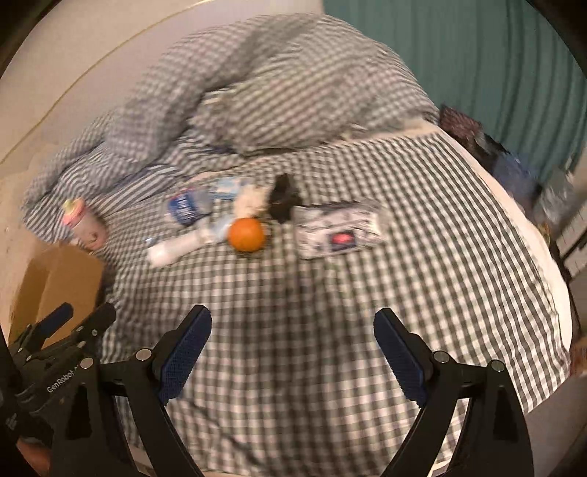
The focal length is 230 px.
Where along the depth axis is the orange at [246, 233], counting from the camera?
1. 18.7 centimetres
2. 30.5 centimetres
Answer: 2.
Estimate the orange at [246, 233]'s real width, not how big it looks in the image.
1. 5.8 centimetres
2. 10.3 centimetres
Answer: 1.
